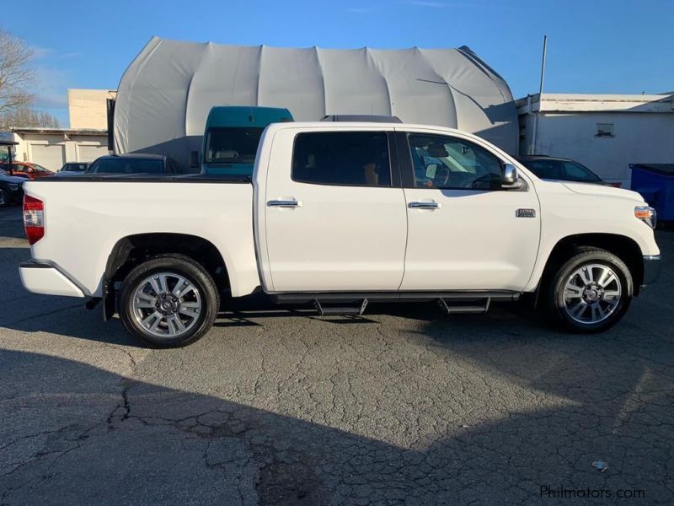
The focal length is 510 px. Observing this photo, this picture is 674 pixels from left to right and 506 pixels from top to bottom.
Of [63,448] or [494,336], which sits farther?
[494,336]

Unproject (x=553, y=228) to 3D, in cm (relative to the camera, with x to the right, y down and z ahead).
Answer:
(204, -23, 479)

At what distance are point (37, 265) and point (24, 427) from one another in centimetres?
165

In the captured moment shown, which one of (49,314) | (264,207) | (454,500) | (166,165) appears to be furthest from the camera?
(166,165)

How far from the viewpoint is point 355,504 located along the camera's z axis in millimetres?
2596

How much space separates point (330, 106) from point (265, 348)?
42.7 feet

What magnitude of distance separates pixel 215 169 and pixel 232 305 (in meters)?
3.92

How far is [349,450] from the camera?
3076 mm

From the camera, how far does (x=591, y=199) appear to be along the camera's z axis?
485 centimetres

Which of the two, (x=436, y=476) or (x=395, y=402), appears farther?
(x=395, y=402)

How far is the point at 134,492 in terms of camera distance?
2.68 metres

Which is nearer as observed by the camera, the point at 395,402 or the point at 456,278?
the point at 395,402

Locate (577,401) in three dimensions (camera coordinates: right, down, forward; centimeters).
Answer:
(176, 108, 372)

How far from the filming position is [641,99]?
1519cm

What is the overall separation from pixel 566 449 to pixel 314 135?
3243 millimetres

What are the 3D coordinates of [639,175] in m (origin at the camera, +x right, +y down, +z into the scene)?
(7.45, -1.90, 12.58)

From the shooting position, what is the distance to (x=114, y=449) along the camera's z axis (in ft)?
10.1

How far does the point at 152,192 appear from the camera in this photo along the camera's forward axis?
4.43 meters

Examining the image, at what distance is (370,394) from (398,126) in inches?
97.3

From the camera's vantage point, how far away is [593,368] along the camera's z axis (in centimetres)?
430

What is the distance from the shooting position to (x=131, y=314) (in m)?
4.54

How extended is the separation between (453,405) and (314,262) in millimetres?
1725

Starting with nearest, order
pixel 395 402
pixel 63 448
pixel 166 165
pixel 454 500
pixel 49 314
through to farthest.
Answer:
pixel 454 500, pixel 63 448, pixel 395 402, pixel 49 314, pixel 166 165
